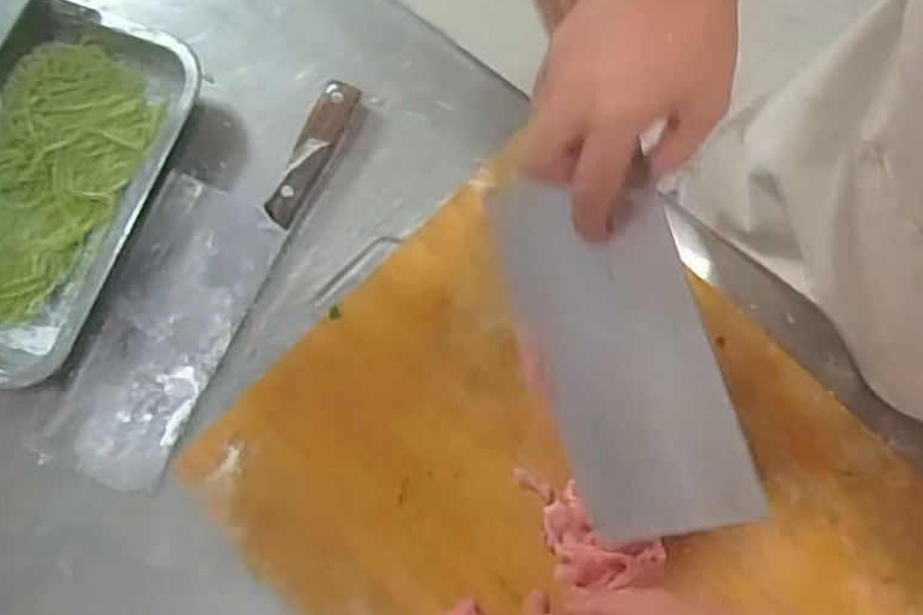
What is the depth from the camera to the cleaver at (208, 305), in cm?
60.6
